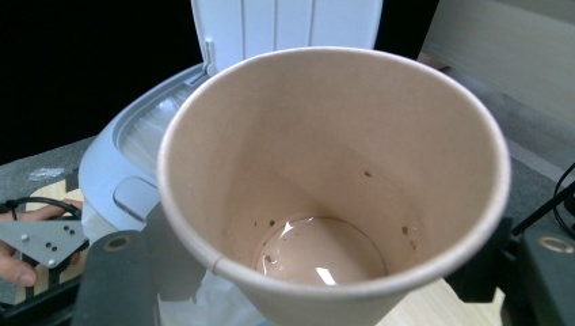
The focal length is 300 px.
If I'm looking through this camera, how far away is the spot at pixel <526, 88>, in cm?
129.0 centimetres
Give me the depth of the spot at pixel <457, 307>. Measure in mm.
360 millimetres
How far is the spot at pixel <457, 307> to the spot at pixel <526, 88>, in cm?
136.0 centimetres
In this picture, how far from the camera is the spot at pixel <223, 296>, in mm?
168 millimetres
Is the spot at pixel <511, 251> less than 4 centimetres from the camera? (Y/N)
N
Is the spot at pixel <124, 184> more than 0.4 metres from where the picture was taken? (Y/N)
N
